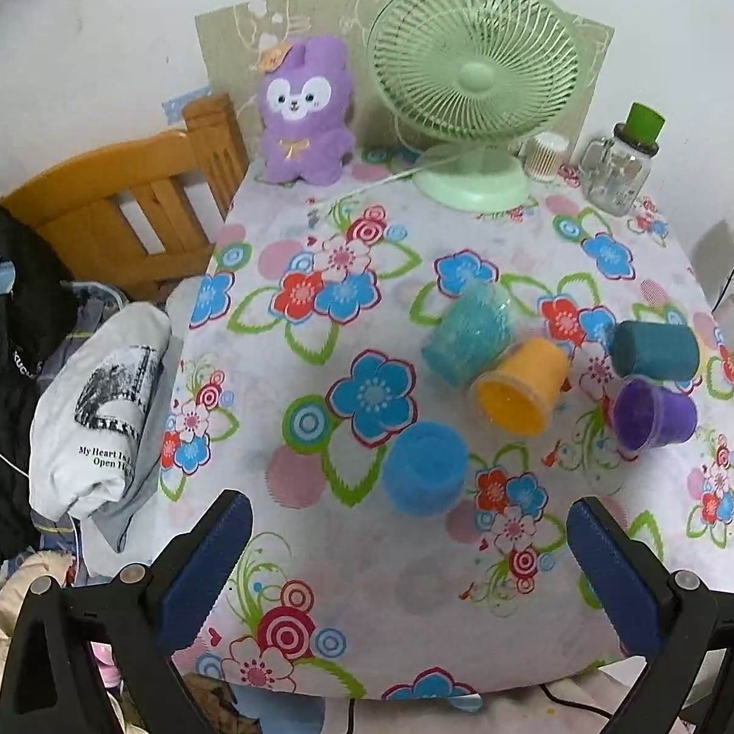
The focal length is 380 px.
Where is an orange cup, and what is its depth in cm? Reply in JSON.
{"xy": [520, 384], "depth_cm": 28.9}
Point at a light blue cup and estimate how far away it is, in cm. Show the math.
Pixel: (468, 333)
Edges: (445, 312), (501, 355)
Apparent size = √((501 - 445)² + (355 - 312)²) = 71 px
True size ≈ 6.4 cm
Distance from the camera = focal length × true size / apparent size = 380 × 6.4 / 71 = 34.3 cm
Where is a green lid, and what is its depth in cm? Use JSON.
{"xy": [645, 123], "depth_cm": 34.7}
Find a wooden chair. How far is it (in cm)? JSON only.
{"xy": [118, 214], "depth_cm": 54.5}
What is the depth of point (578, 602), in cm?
28.1
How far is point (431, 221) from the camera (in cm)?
46.2
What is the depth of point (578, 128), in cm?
48.6
